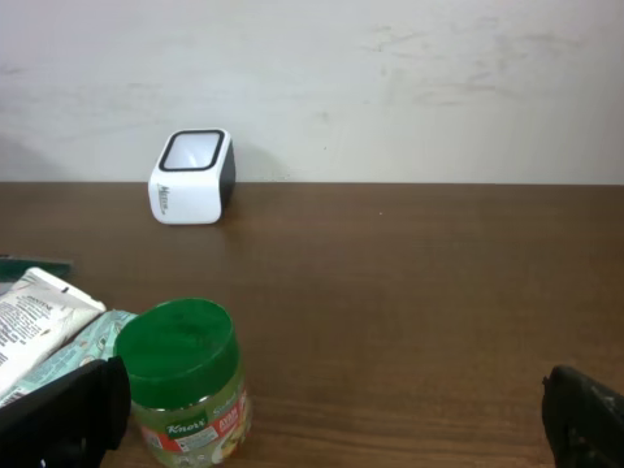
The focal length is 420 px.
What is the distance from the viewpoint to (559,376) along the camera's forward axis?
8.7cm

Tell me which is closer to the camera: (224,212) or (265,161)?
(224,212)

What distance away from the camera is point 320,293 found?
401 mm

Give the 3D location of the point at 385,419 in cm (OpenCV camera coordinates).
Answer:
(4.9, 12.3, 27.7)

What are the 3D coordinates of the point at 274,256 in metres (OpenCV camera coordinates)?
(-0.040, 0.025, 0.462)

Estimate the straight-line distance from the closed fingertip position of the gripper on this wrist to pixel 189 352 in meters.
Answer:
0.152

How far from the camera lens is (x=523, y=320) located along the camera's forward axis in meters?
0.351

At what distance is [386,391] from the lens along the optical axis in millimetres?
297

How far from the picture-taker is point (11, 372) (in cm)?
31.6

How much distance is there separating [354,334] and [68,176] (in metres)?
0.588

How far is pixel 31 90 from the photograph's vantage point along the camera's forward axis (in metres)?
0.635

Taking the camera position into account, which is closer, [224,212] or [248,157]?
[224,212]

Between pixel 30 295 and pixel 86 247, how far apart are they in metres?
0.156

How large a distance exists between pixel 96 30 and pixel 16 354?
0.451m

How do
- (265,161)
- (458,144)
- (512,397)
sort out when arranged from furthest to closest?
(265,161)
(458,144)
(512,397)

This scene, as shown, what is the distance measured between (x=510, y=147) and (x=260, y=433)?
493mm

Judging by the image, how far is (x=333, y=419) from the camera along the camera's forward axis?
0.280 m

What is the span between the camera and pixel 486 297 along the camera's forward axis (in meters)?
0.381

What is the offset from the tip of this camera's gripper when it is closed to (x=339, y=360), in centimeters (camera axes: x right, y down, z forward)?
(1.9, 6.3, 23.0)

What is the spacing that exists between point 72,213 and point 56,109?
0.177m

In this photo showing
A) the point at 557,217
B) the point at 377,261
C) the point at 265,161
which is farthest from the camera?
the point at 265,161

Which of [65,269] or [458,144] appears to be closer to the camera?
[65,269]

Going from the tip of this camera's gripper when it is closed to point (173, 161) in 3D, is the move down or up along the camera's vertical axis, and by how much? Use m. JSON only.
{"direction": "up", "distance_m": 0.127}

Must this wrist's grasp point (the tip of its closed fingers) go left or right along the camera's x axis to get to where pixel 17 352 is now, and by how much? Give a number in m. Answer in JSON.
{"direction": "left", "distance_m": 0.227}

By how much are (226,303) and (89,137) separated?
43.2 centimetres

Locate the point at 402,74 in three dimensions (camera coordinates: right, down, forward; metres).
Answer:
(0.118, -0.208, 0.546)

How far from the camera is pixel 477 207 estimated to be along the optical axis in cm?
53.6
